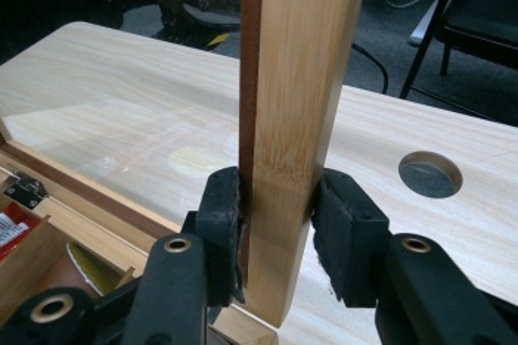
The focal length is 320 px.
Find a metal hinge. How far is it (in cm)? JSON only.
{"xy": [27, 190], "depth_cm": 20.8}
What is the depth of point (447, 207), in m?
0.251
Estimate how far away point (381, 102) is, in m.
0.329
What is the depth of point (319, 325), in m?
0.209
